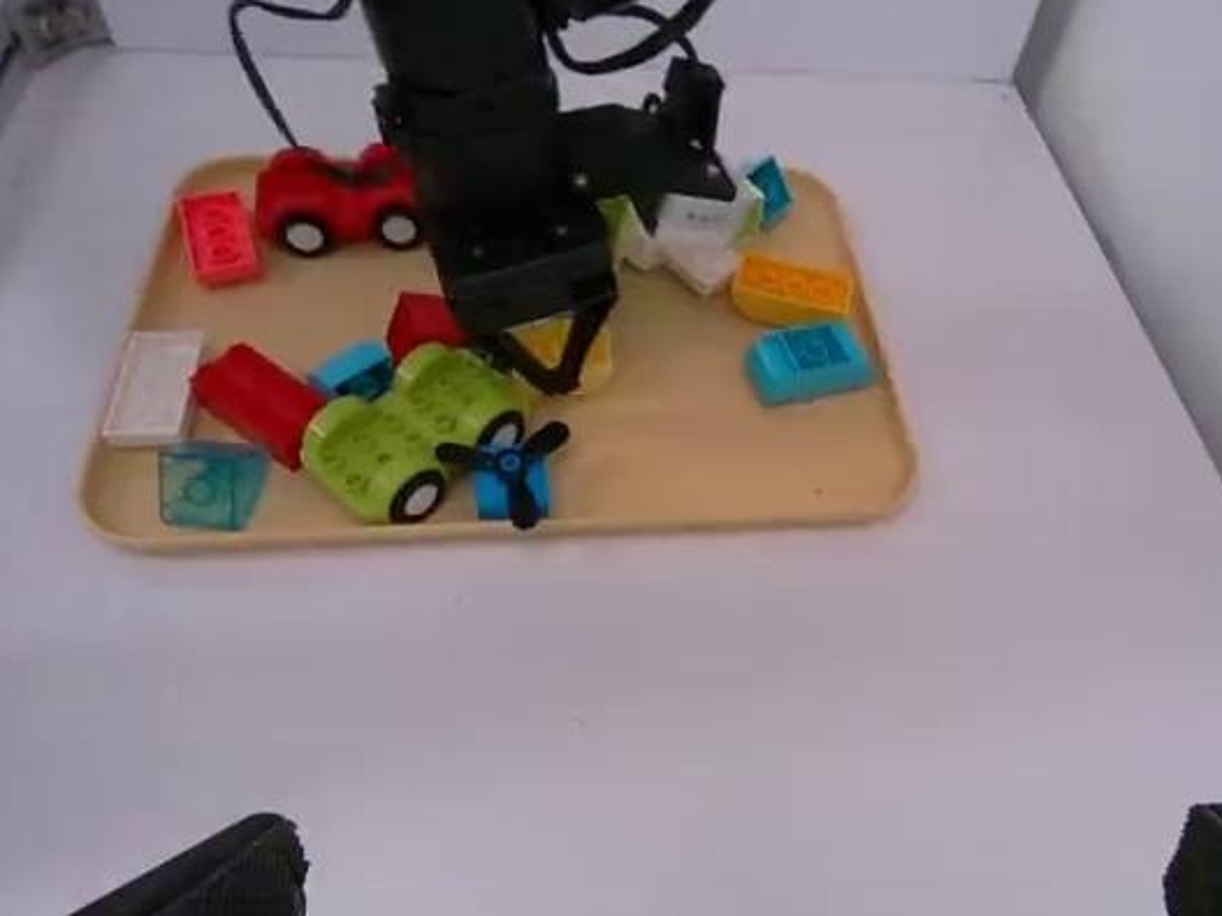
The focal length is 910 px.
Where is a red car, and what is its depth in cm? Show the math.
Position in the image: (342, 198)
Edge pixels: (333, 160), (340, 247)
Apparent size = sqrt((340 - 333)^2 + (247 - 160)^2) = 87 px
Actual size: about 4.8 cm
Distance = focal length * actual size / apparent size = 910 * 4.8 / 87 = 50.2 cm
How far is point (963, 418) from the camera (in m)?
0.49
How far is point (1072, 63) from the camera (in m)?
0.67
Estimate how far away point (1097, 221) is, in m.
0.64
